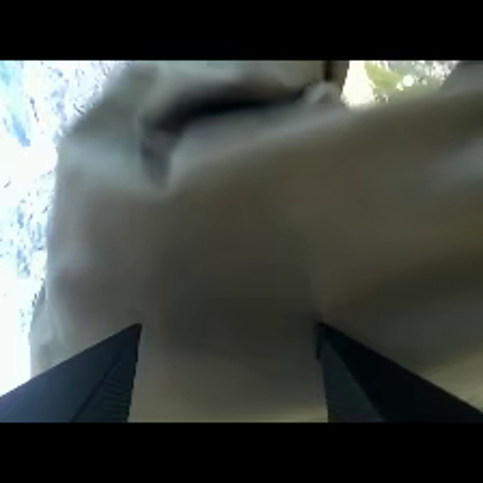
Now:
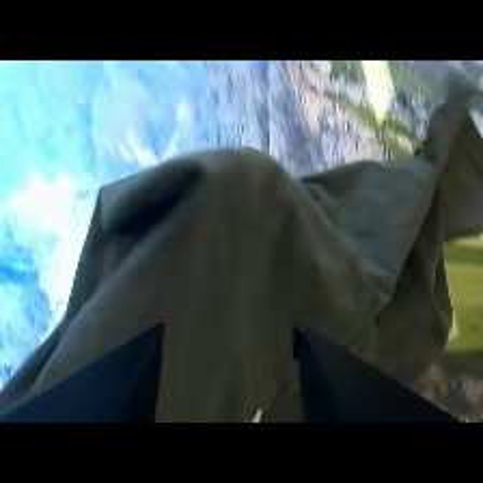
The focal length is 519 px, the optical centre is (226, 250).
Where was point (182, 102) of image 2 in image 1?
out of view
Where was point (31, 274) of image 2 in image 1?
out of view
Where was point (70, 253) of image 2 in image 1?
out of view
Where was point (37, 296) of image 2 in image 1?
out of view
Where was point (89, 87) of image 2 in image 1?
out of view
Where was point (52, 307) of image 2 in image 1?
out of view
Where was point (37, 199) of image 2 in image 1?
out of view
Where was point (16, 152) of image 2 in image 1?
out of view
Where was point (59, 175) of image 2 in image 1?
out of view
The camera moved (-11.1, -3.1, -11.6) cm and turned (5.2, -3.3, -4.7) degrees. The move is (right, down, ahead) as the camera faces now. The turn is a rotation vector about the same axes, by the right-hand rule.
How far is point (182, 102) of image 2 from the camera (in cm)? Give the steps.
In image 1: out of view, so can't triangulate
Depth ≈ 42.5 cm
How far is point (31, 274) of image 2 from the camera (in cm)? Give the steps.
In image 1: out of view, so can't triangulate
Depth ≈ 38.2 cm
